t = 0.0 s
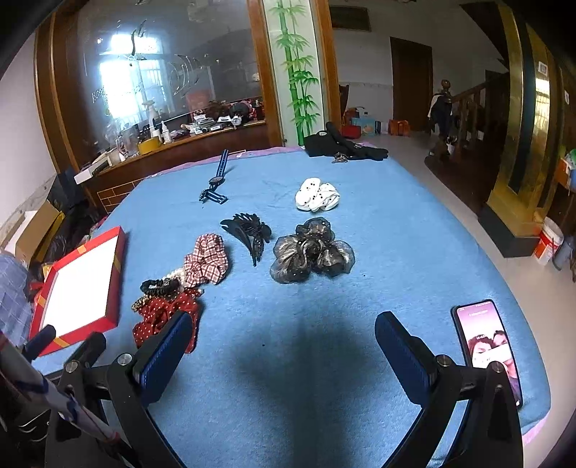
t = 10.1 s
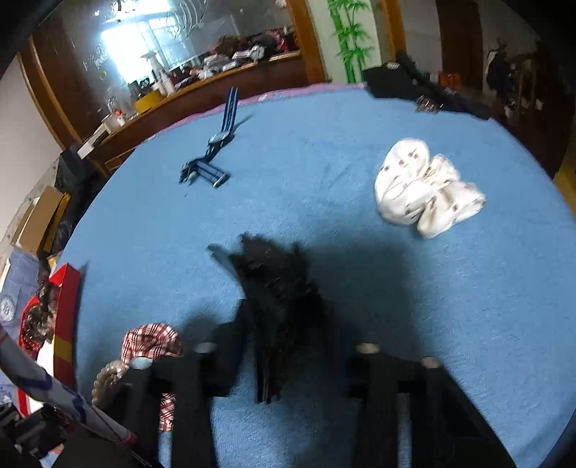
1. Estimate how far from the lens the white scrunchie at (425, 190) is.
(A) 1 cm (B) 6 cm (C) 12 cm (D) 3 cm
(C) 12 cm
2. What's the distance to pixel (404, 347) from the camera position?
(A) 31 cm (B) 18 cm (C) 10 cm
(C) 10 cm
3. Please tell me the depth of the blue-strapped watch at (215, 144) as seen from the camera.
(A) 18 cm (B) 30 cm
(B) 30 cm
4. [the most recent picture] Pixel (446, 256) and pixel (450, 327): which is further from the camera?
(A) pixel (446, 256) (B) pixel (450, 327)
(A) pixel (446, 256)
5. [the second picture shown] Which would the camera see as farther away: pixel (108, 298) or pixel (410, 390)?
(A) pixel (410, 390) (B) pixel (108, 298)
(B) pixel (108, 298)
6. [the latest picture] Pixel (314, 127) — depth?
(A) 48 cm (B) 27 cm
(B) 27 cm
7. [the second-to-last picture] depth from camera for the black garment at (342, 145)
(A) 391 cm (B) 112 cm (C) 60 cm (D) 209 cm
(C) 60 cm
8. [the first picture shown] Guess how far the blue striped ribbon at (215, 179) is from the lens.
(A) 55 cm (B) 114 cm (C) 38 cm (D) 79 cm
(A) 55 cm
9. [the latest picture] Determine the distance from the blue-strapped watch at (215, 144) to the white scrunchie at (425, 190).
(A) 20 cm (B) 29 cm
(B) 29 cm
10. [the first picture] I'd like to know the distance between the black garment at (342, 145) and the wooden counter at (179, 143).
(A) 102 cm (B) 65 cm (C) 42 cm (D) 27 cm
(B) 65 cm
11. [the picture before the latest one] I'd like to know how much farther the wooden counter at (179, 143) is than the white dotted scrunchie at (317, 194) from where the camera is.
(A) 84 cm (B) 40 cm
(B) 40 cm
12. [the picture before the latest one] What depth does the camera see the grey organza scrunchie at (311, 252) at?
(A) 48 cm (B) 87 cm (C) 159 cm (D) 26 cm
(D) 26 cm
